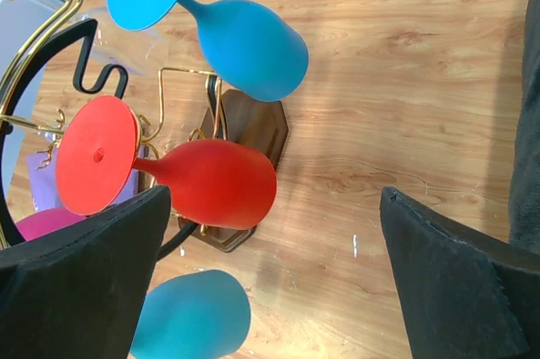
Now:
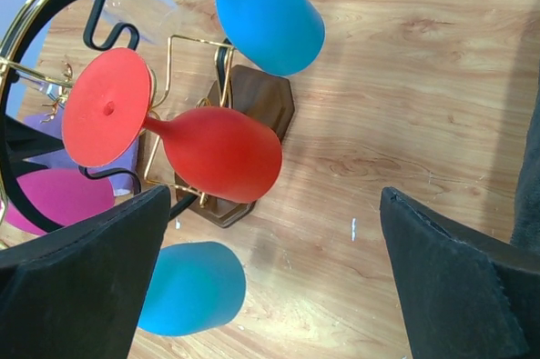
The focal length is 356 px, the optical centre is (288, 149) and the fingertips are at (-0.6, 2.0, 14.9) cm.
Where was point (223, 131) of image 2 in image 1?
[214, 162]
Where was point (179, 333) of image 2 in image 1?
out of view
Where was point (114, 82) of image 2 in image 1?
[102, 129]
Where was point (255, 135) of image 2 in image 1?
[247, 163]
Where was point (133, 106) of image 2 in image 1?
[121, 152]
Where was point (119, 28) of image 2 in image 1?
[108, 70]
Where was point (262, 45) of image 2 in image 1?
[246, 75]
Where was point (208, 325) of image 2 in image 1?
[215, 356]
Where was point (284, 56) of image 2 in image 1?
[269, 83]
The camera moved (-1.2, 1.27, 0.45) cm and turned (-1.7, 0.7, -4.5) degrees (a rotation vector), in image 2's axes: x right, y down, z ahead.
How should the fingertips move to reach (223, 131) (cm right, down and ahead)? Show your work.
Match in image 1: (214, 162)
Lens distortion: small
Corrected for the turn = (214, 162) rotated by (1.7, -0.7, 4.5) degrees = (209, 145)
Shift in x = 209 - 223 = -14 px
Pixels from centre = 209 - 288 = -79 px
Depth = (focal length * move right - pixels from centre * move ahead) / shift = (356 * (-1.2) - (-79) * 0.45) / (-14) = (-427.2 - (-35.55)) / (-14) = -391.65 / (-14) = 28.0 cm
Right of the camera = (x - centre x) * depth / focal length = (223 - 288) * 28.0 / 356 = -5.1 cm
Down from the camera = (y - centre y) * depth / focal length = (131 - 149) * 28.0 / 356 = -1.4 cm
Offset = (right, down, depth) - fingertips = (-5.1, -1.4, 28.0) - (-0.6, 2.0, 14.9) = (-4.5, -3.4, 13.1) cm
Between the fingers? no
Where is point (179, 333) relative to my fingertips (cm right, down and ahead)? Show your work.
Match in image 1: out of view, so can't triangulate
Depth ~ 28.5 cm
Right of the camera ~ -8.8 cm
Down from the camera ~ 14.9 cm
Offset = (right, down, depth) - fingertips = (-8.8, 14.9, 28.5) - (-0.6, 2.0, 14.9) = (-8.2, 12.9, 13.6) cm
Between the fingers? no
